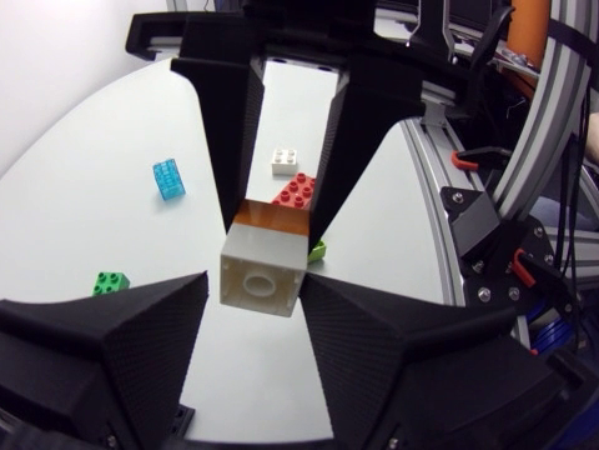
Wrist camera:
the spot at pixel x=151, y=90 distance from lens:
60 centimetres
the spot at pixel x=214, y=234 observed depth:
31 centimetres
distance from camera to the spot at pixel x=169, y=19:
9 centimetres
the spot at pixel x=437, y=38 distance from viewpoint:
33 centimetres
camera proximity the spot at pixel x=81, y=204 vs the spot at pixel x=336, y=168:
the spot at pixel x=336, y=168
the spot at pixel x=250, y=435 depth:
18 centimetres
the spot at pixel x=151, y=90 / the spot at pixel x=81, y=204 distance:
43 centimetres
